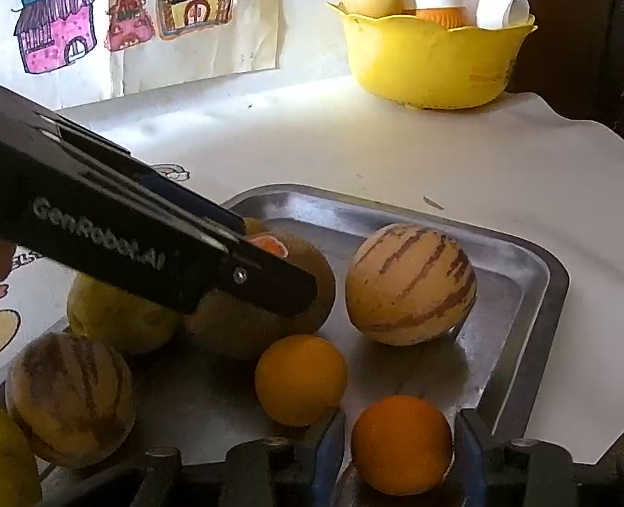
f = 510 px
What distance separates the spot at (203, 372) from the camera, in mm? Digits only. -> 215
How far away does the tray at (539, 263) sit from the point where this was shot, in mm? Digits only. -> 247
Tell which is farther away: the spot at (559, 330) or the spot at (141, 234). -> spot at (559, 330)
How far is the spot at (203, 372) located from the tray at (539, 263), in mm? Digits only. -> 172
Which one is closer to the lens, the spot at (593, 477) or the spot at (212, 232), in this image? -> spot at (593, 477)
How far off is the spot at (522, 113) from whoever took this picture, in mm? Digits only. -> 496
